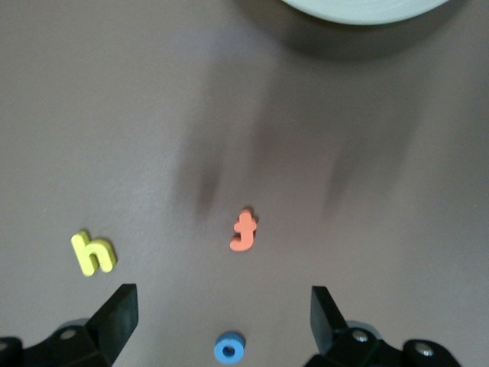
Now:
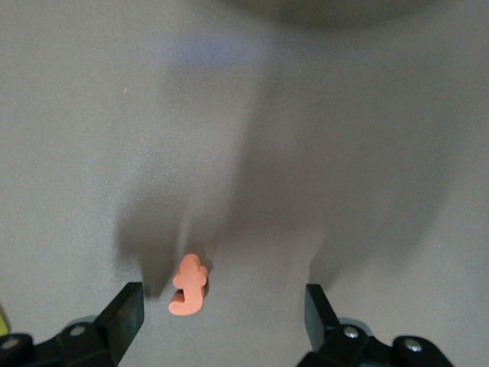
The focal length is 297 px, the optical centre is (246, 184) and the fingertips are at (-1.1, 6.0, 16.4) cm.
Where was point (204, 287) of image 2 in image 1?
[254, 231]
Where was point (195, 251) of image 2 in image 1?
[248, 207]
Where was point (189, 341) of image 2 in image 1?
[243, 269]
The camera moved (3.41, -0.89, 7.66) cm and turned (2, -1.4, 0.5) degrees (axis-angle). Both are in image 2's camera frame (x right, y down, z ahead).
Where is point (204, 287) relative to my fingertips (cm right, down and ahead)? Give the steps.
Same point in image 1: (254, 231)
Lens distortion: small
With the camera's turn undone = (254, 231) rotated by (-2, 1.4, -0.5) degrees = (262, 242)
Parallax in x = 262 - 204 = 58 px
Pixels from centre = 262 - 246 = 16 px
Depth = (focal length · move right - pixels from centre · move ahead) / parallax = (297 · 3.41 - 16 · 7.66) / 58 = (1012.77 - 122.56) / 58 = 890.21 / 58 = 15.3 cm
Right of the camera = (x - centre x) · depth / focal length = (204 - 246) · 15.3 / 297 = -2.2 cm
Down from the camera = (y - centre y) · depth / focal length = (287 - 184) · 15.3 / 297 = 5.3 cm
Offset = (right, down, depth) - fingertips = (-2.2, 5.3, 15.3) - (-1.1, 6.0, 16.4) = (-1.1, -0.7, -1.1) cm
Between the fingers? yes
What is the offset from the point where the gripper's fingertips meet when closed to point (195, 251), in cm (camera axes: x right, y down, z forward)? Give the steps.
Same point in image 1: (248, 207)
Lens distortion: small
With the camera's turn undone = (248, 207) rotated by (-2, 1.4, -0.5) degrees = (256, 217)
Parallax in x = 256 - 195 = 61 px
Pixels from centre = 256 - 246 = 10 px
Depth = (focal length · move right - pixels from centre · move ahead) / parallax = (297 · 3.41 - 10 · 7.66) / 61 = (1012.77 - 76.6) / 61 = 936.17 / 61 = 15.3 cm
Right of the camera = (x - centre x) · depth / focal length = (195 - 246) · 15.3 / 297 = -2.6 cm
Down from the camera = (y - centre y) · depth / focal length = (251 - 184) · 15.3 / 297 = 3.5 cm
Offset = (right, down, depth) - fingertips = (-2.6, 3.5, 15.3) - (-1.1, 6.0, 16.4) = (-1.5, -2.5, -1.1) cm
Between the fingers? no
